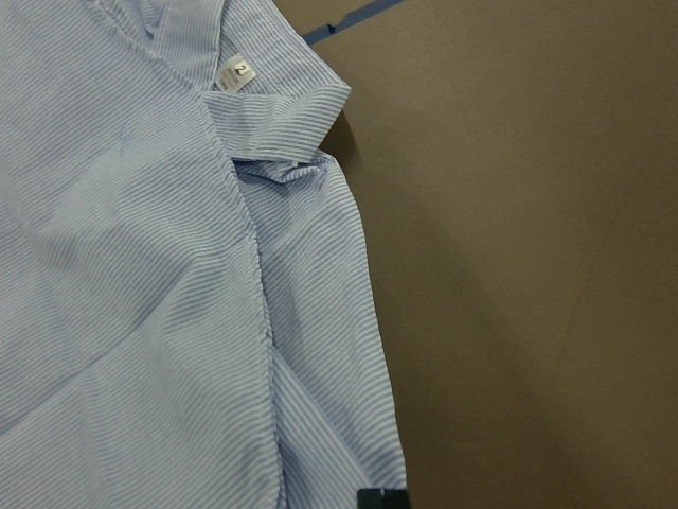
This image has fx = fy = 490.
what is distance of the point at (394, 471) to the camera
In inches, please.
It's roughly 6.8 in from the lens.

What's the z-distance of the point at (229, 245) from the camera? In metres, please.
0.254 m.

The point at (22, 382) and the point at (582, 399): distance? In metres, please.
Best guess: 0.280 m.

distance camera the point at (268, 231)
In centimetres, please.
The depth is 26.5 cm.

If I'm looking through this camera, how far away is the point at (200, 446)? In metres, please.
The camera is 0.217 m from the point at (200, 446).

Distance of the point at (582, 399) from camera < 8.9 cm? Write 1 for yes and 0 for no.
0

